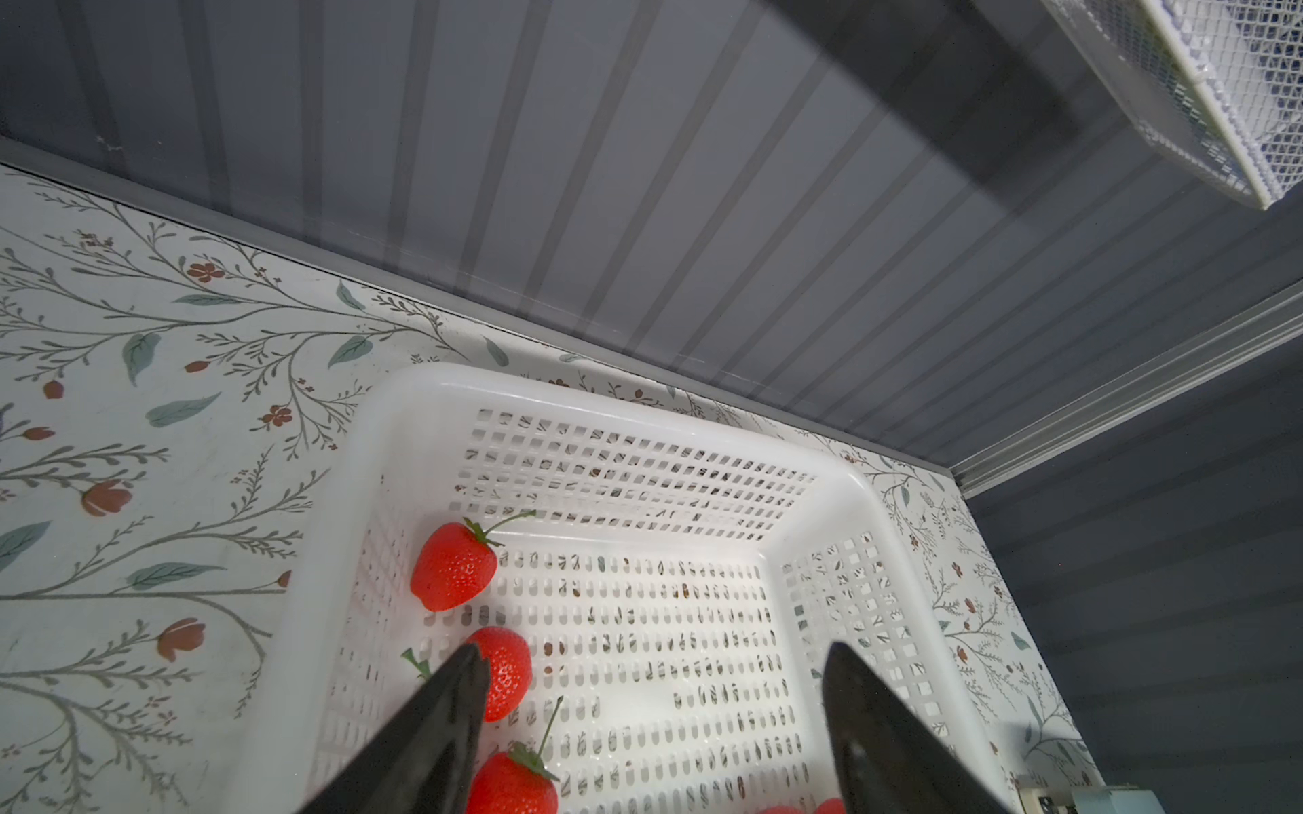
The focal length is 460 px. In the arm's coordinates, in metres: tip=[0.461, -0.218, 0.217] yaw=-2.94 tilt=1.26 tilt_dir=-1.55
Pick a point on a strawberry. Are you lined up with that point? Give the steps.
Strawberry: pixel (455, 569)
Going straight down, the gripper lands at: (454, 771)
Error right in the image ≈ -0.028 m
Error up in the image ≈ 0.077 m
Image right, in the arm's axes = (cos(yaw), sin(yaw)) = (cos(-2.94), sin(-2.94)) = (-0.980, -0.200)
Image up, in the arm's axes = (-sin(yaw), cos(yaw)) = (0.200, -0.980)
Move = error right × image right + error up × image up = -0.028 × (-0.980, -0.200) + 0.077 × (0.200, -0.980) = (0.043, -0.070) m
New position = tip + move = (0.461, -0.218) + (0.043, -0.070) = (0.504, -0.288) m
Length of the move = √(0.043² + (-0.070)²) = 0.082 m
Lined up (within 0.02 m)? 0.082 ≥ 0.02, so no
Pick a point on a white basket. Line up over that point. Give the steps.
White basket: pixel (708, 552)
Going straight down, the gripper lands at: (454, 771)
Error right in the image ≈ 0.158 m
Error up in the image ≈ 0.140 m
Image right, in the arm's axes = (cos(yaw), sin(yaw)) = (cos(-2.94), sin(-2.94)) = (-0.980, -0.200)
Image up, in the arm's axes = (-sin(yaw), cos(yaw)) = (0.200, -0.980)
Move = error right × image right + error up × image up = 0.158 × (-0.980, -0.200) + 0.140 × (0.200, -0.980) = (-0.127, -0.169) m
New position = tip + move = (0.461, -0.218) + (-0.127, -0.169) = (0.334, -0.387) m
Length of the move = √((-0.127)² + (-0.169)²) = 0.211 m
Already lined up (within 0.02 m)? 0.211 ≥ 0.02, so no
